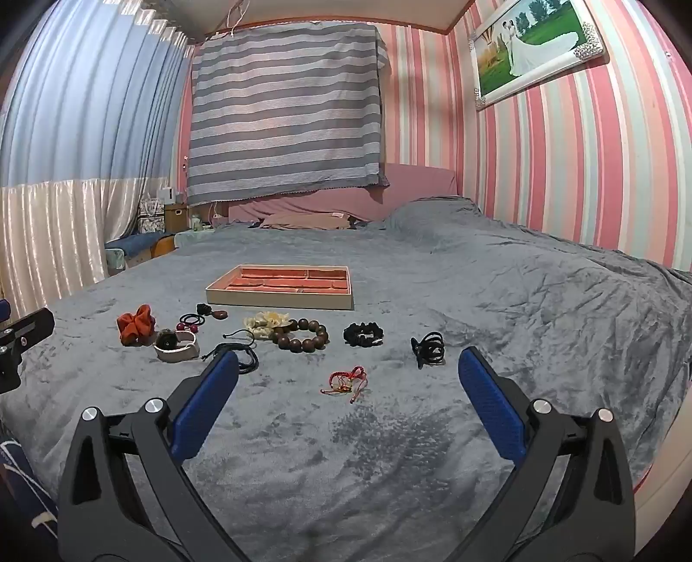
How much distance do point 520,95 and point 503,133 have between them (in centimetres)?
32.9

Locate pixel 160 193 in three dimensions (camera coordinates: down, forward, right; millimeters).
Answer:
(-773, 2018, -1760)

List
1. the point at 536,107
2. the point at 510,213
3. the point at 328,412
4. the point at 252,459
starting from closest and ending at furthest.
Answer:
1. the point at 252,459
2. the point at 328,412
3. the point at 536,107
4. the point at 510,213

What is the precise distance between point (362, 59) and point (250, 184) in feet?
4.894

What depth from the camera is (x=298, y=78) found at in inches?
71.81

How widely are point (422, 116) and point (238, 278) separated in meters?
2.244

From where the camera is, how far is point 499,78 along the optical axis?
4.075ft

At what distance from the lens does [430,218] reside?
1.589m

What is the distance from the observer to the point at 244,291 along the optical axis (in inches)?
21.71

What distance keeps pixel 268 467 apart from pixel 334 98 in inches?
93.53

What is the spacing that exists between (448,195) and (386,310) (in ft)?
5.935

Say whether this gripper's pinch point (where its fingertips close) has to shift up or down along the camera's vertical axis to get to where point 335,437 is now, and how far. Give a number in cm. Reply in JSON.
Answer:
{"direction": "down", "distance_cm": 13.0}

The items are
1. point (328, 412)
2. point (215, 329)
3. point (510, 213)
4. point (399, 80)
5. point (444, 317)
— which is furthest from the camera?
point (399, 80)

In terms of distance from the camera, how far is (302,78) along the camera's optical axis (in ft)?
5.997

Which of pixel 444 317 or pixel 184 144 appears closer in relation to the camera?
pixel 444 317

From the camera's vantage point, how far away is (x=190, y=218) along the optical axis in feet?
7.379

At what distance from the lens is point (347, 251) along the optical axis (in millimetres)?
1155

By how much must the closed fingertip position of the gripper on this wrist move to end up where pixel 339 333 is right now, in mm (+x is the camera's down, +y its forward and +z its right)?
(67, 341, -12)

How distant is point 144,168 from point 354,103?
1.948 m

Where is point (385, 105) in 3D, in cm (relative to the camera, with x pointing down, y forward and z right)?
(-153.2, 205.3, 36.1)

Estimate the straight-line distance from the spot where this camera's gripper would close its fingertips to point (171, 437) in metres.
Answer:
0.091

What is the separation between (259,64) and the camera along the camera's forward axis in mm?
1759

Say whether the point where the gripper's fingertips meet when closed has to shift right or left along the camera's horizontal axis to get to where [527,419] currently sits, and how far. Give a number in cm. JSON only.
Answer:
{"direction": "right", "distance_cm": 5.5}

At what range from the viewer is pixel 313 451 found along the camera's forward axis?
21.6 cm

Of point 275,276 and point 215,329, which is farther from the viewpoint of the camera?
point 275,276

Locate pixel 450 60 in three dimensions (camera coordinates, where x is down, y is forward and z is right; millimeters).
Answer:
(-2150, 1873, 1045)

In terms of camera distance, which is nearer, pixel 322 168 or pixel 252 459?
pixel 252 459
